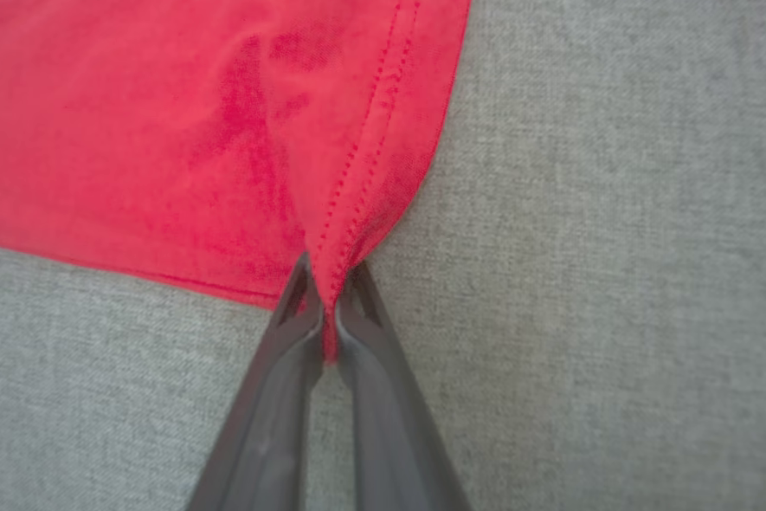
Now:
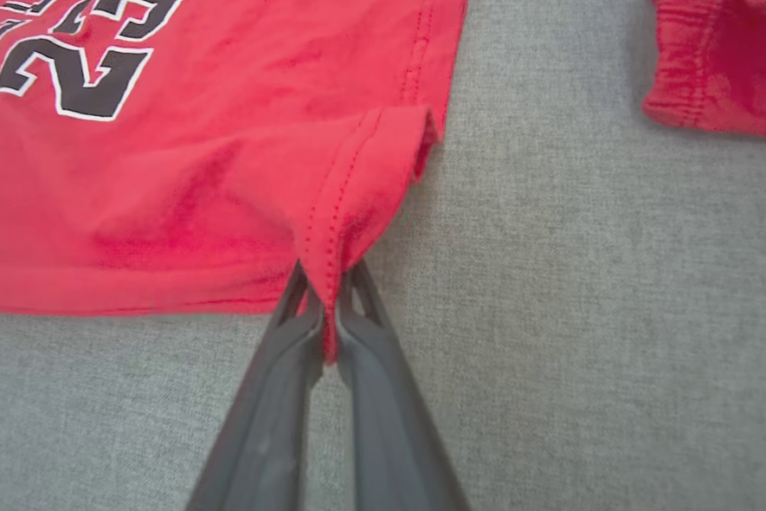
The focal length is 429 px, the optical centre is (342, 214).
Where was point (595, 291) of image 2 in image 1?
[690, 118]
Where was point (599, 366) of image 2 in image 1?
[694, 214]
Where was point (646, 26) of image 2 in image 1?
out of view
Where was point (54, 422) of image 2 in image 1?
out of view
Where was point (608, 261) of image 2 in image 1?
[705, 80]
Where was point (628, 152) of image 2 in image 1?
out of view
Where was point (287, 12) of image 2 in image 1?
out of view
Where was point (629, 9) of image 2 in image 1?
out of view
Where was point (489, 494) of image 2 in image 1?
[545, 380]
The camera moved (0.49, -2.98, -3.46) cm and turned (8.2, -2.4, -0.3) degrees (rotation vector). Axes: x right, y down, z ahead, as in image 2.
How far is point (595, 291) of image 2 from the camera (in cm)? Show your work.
Same point in image 1: (690, 118)
Lens distortion: too large to triangulate
Depth ≈ 12.3 cm
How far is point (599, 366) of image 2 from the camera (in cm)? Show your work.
Same point in image 1: (694, 214)
Lens distortion: too large to triangulate
Depth ≈ 11.7 cm
